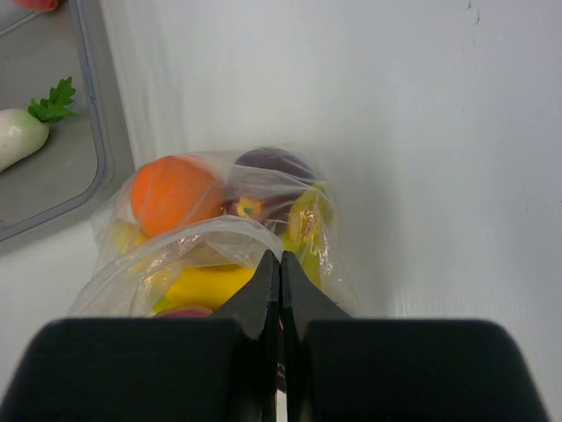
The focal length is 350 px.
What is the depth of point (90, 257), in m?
0.396
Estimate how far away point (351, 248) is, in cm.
32.6
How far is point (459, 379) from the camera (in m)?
0.030
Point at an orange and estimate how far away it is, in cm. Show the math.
Pixel: (176, 192)
Edges: (131, 205), (218, 177)
Size in the image = √((218 − 131)² + (205 − 177)²) = 91 px
Real size ≈ 7.1 cm
Depth = focal length × real size / size in the image = 350 × 7.1 / 91 = 27.3 cm
